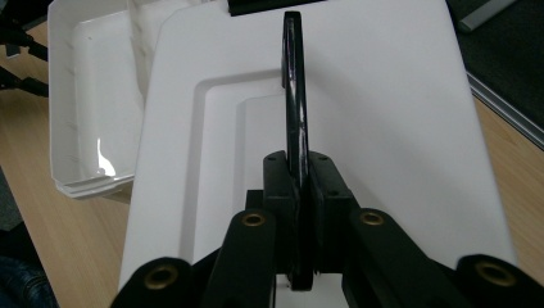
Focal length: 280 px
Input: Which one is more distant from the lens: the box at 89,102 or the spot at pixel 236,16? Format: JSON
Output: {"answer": "box at 89,102"}
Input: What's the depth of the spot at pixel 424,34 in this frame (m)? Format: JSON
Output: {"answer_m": 0.146}
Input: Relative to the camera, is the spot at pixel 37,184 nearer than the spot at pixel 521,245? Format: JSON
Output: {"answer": false}
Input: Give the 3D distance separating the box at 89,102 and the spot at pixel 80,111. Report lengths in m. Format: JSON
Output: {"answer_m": 0.019}
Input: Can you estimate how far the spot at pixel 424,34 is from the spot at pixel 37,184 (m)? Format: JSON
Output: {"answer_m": 0.488}
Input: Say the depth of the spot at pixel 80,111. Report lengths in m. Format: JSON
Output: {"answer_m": 0.393}
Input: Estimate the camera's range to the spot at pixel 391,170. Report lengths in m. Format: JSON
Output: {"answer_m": 0.122}
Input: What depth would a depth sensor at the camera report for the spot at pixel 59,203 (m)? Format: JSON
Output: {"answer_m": 0.377}
